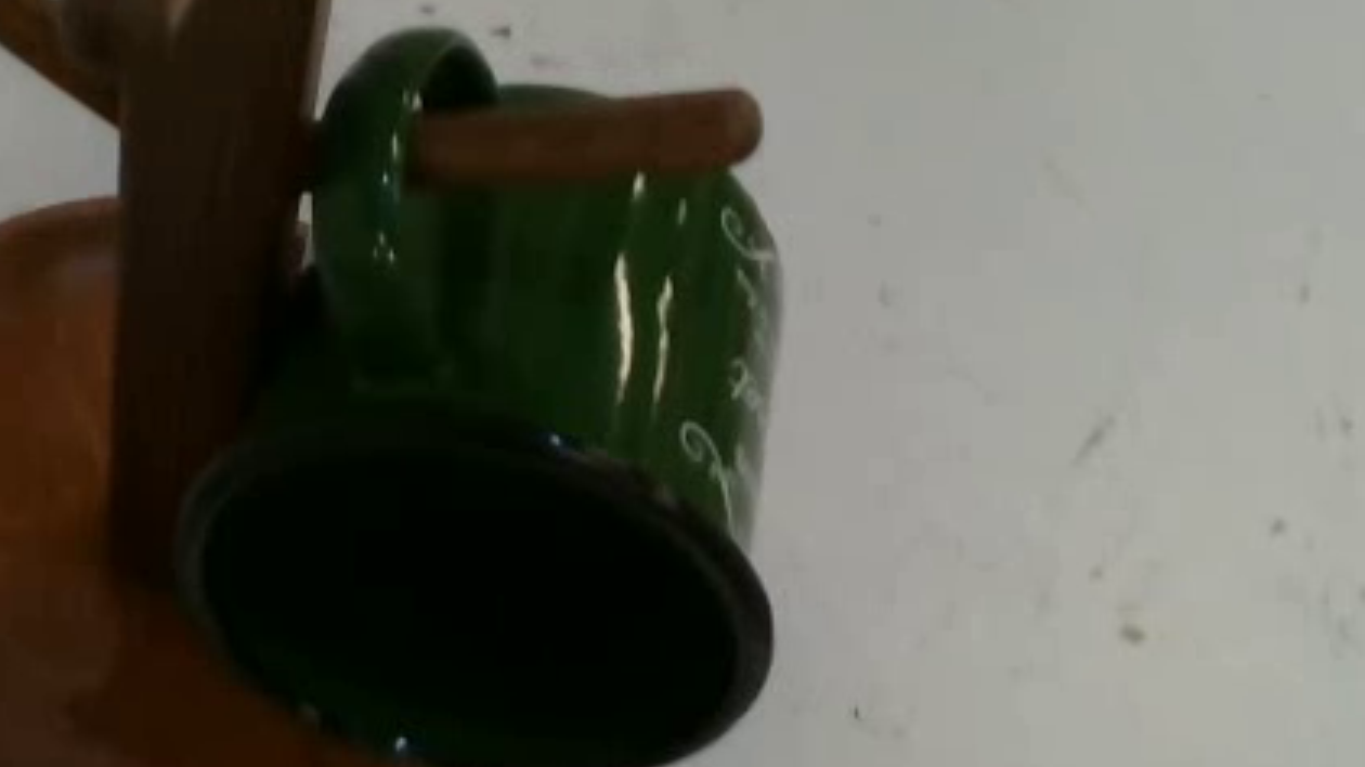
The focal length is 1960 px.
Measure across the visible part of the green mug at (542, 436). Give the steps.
True span ≈ 7.4 cm
Edge pixels: (278, 342), (752, 511)
Span in pixels = √((752 − 278)² + (511 − 342)²) = 503 px
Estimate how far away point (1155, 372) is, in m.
0.451
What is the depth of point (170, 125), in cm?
25.7
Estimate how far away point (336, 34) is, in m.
0.462
